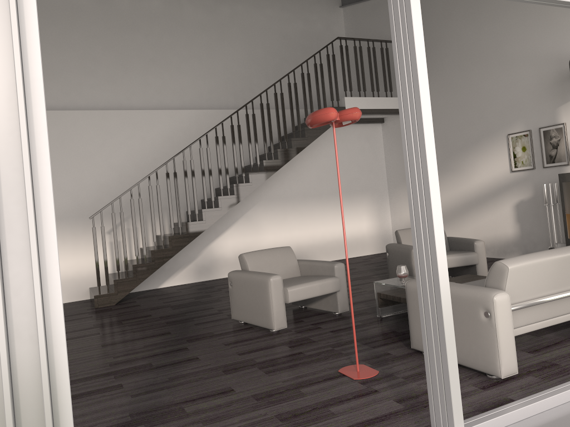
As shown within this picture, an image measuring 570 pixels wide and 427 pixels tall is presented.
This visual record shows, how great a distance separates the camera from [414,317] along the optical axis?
3.58 meters

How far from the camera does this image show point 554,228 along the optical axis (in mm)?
6565

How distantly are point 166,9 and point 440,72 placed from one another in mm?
5328

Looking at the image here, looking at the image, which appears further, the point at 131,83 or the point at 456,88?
the point at 131,83

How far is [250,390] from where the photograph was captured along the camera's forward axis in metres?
3.22

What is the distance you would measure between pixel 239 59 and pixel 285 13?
1578 mm

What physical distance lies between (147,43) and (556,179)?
738 cm

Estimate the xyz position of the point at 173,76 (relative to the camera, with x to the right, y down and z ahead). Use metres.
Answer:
(-2.16, -2.29, 9.56)

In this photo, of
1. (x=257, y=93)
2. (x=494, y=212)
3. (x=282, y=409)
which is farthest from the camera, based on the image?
(x=257, y=93)

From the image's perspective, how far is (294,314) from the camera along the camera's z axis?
17.4 ft

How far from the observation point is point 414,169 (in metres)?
2.24

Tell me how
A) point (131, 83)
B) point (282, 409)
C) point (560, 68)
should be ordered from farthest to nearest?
point (131, 83) > point (560, 68) > point (282, 409)

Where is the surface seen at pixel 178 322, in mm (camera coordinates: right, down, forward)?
(-1183, 1419, 5474)

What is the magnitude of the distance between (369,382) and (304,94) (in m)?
6.10

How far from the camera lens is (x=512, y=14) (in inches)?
288

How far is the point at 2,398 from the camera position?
59.0 inches

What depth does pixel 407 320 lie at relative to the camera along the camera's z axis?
4.59 metres

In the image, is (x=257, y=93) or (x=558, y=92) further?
(x=257, y=93)

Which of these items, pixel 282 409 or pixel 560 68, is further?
pixel 560 68

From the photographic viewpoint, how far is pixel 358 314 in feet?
16.5

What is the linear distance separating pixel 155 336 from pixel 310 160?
5.41 metres

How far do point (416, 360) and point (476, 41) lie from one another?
6.15 metres

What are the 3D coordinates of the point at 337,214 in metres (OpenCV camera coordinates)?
(1.03, 0.41, 9.77)
